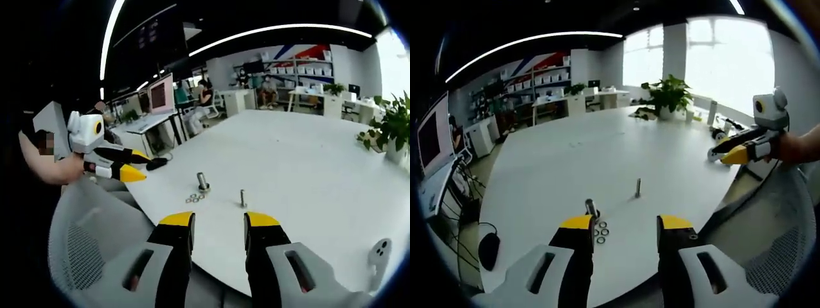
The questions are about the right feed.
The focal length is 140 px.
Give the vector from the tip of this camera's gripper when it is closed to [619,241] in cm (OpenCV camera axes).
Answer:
(-0.6, 12.8, 12.3)

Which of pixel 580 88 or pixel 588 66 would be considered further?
pixel 588 66

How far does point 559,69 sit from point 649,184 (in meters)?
5.491

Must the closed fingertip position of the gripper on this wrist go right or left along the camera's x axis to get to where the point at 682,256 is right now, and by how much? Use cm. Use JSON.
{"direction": "right", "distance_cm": 3.1}

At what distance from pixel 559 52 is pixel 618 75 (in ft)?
8.654

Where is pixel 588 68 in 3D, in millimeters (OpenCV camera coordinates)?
(-1399, -3512, 4488)

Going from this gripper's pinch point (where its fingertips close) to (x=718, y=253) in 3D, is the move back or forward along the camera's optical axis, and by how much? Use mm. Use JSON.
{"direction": "back", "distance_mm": 79}

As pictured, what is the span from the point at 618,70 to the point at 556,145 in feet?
14.243

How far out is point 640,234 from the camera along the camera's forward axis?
0.261 metres

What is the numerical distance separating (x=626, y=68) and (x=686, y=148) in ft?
13.249

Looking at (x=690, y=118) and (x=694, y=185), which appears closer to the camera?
(x=694, y=185)

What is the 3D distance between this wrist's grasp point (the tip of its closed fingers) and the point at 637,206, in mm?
222

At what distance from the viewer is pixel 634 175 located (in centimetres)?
43.4

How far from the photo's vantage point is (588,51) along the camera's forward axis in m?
4.112

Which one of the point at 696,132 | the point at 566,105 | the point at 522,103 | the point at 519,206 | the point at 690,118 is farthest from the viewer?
the point at 522,103

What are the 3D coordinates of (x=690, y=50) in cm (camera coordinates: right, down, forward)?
(132.4, -211.1, 184.8)

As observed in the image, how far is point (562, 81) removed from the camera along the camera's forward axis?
4174mm

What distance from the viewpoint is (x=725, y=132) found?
84.2 centimetres

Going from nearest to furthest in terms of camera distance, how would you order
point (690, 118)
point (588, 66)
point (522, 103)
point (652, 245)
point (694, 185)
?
point (652, 245) → point (694, 185) → point (690, 118) → point (522, 103) → point (588, 66)

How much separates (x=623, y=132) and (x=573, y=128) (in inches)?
12.91

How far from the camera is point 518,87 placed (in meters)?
3.265

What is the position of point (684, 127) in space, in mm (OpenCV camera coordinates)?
(431, -214, 884)

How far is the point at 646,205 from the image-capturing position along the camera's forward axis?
33.2 cm

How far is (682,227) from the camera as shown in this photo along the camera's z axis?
80mm

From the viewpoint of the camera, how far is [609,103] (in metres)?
3.492

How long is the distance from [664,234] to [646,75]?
3.783 m

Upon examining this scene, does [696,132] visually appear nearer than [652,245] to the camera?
No
